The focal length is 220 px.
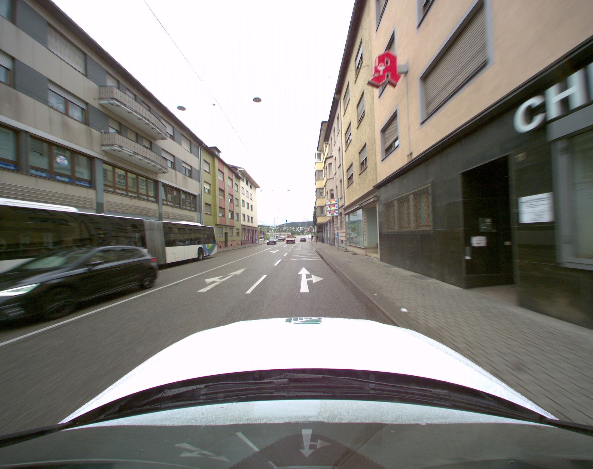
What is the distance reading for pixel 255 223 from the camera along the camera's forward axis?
60.3m

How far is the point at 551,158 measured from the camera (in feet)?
10.7

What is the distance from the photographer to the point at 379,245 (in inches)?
460

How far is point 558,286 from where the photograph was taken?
3401 mm

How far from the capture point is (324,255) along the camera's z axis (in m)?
17.0

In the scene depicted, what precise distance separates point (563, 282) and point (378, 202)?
331 inches

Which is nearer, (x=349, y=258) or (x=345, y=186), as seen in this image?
(x=349, y=258)

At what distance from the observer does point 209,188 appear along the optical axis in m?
31.7

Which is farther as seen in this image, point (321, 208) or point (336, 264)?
point (321, 208)

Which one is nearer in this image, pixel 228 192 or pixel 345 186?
pixel 345 186

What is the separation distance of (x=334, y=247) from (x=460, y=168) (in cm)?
2083

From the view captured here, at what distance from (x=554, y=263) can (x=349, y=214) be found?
14.9 m

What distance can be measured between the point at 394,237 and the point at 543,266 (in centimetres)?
591

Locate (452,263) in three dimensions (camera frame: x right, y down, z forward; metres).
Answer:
(4.01, 0.80, 5.85)

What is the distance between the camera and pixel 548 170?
132 inches

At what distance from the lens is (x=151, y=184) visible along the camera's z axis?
19.9 meters

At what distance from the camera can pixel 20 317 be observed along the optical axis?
426 cm

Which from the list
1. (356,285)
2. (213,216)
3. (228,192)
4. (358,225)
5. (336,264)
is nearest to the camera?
(356,285)

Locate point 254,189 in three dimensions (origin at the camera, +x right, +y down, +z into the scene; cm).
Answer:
(-1274, -1205, 6133)

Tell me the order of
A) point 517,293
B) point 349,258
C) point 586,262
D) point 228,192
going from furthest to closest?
point 228,192, point 349,258, point 517,293, point 586,262

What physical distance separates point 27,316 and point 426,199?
33.0ft

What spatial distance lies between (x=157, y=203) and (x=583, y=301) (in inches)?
951

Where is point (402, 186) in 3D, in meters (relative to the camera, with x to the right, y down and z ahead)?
(3.93, -1.77, 8.56)
